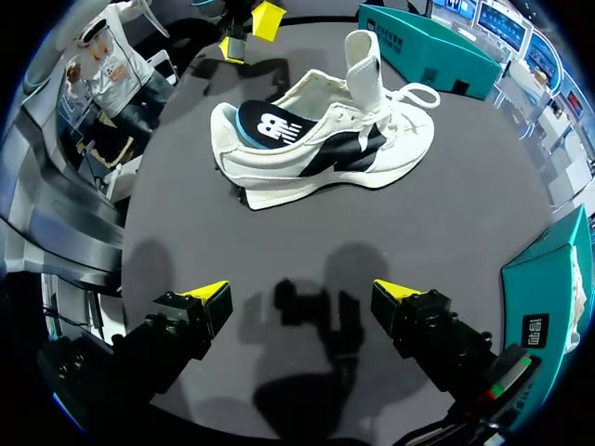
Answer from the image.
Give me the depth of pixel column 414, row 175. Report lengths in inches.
Depth: 9.5 inches.
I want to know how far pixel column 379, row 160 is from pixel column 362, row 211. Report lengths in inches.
Approximately 2.5 inches.
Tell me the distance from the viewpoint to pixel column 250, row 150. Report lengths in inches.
It's 6.5 inches away.
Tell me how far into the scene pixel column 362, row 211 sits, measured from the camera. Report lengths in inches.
Somewhere near 9.0 inches.
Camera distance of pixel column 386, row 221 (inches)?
About 8.7 inches from the camera.
